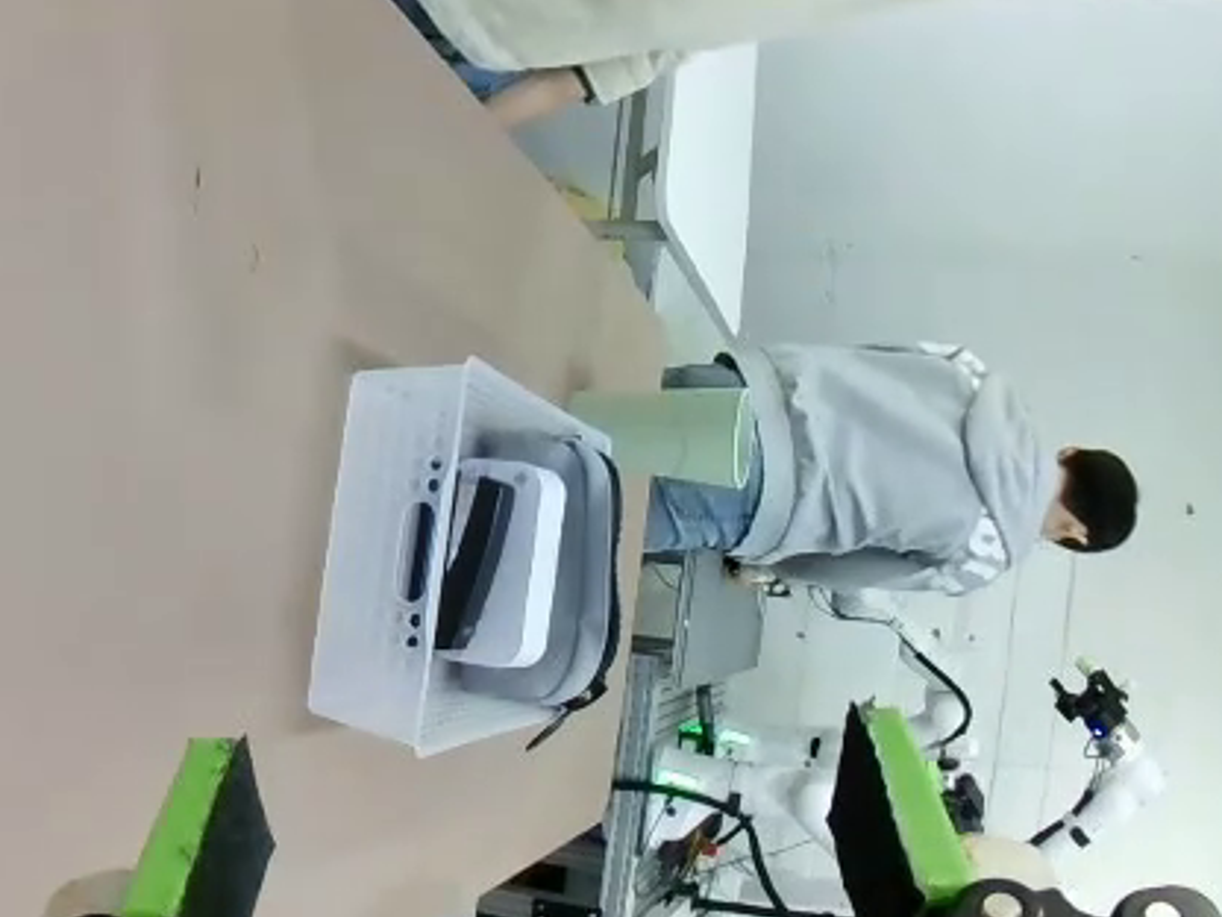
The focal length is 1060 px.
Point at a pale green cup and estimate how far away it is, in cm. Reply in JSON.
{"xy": [691, 436], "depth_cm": 88.4}
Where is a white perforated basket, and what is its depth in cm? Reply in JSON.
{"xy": [418, 421], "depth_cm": 57.4}
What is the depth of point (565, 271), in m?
0.916
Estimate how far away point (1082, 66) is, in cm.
258.9
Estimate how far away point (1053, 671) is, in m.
3.148
